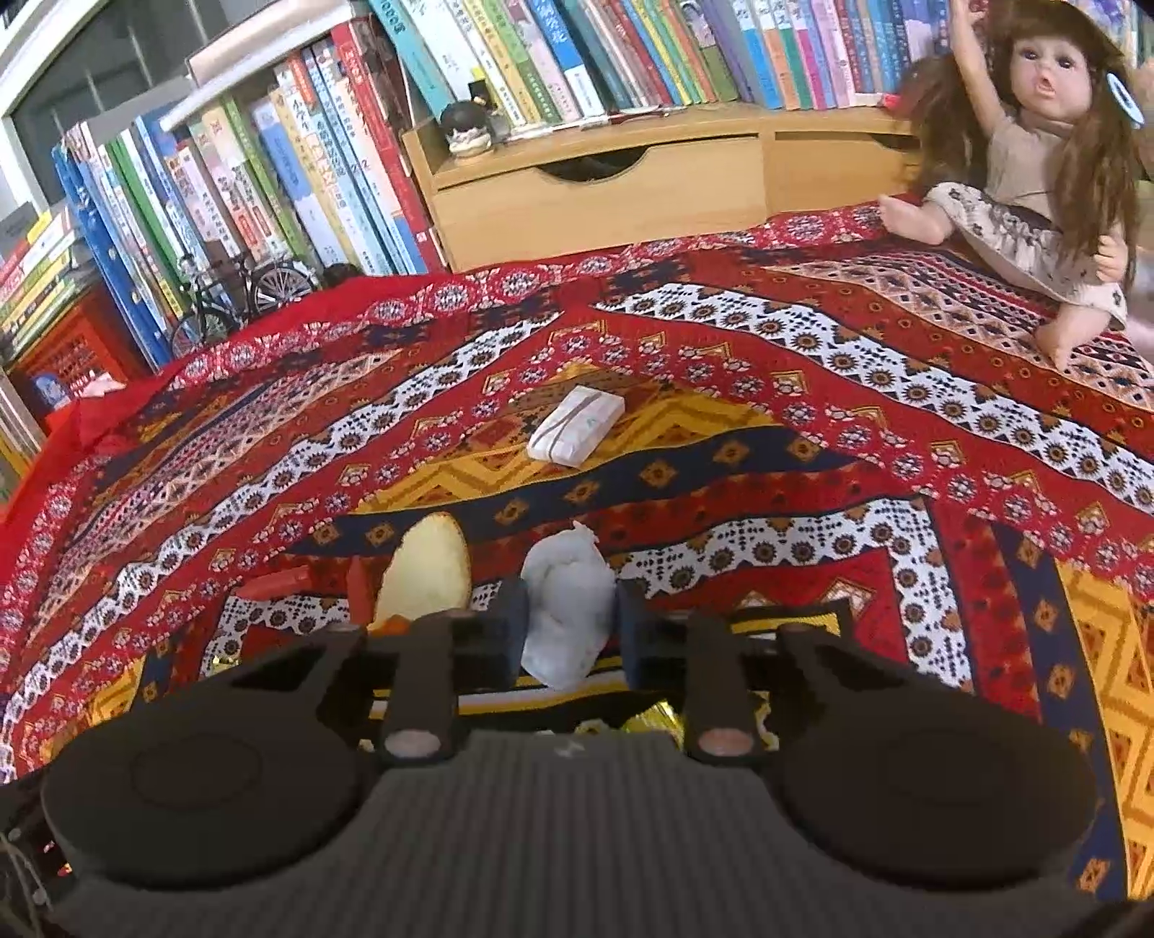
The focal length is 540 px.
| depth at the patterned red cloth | 25.1 centimeters. |
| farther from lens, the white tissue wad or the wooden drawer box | The wooden drawer box. |
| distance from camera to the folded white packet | 23.5 centimeters. |
